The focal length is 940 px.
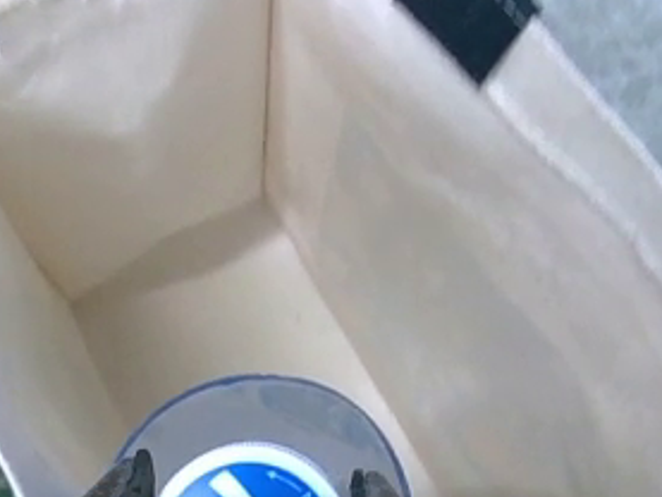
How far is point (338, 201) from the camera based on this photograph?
1.358 feet

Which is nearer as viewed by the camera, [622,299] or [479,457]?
[622,299]

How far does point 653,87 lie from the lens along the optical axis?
1.868 feet

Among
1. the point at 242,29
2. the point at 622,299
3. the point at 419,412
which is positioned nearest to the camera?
the point at 622,299

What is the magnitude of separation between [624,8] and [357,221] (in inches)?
11.00

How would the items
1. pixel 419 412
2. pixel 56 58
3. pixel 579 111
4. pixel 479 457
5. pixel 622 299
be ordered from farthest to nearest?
pixel 419 412
pixel 479 457
pixel 56 58
pixel 622 299
pixel 579 111

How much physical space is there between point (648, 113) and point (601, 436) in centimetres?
30.2

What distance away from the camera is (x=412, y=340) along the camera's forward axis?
0.42 metres

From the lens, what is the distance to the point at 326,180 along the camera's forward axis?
0.41m

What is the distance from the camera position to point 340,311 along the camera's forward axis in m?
0.48

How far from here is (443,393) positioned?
41.5 centimetres

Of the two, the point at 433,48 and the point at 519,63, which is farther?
the point at 433,48

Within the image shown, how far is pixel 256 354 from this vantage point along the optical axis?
47.5 centimetres

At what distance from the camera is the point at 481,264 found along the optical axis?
333 mm

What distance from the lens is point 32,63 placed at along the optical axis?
29.6cm

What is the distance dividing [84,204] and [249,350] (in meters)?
0.13

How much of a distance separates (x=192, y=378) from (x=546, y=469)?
0.19 m

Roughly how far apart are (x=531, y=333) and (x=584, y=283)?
0.05 meters

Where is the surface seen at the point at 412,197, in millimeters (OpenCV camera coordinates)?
(29, -18, 348)

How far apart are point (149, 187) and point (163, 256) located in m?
0.08

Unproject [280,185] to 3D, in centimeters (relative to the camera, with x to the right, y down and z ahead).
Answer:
(-2.5, -3.0, 46.9)

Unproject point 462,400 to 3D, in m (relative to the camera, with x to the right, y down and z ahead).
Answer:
(0.057, 0.066, 0.402)

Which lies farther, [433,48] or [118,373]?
[118,373]
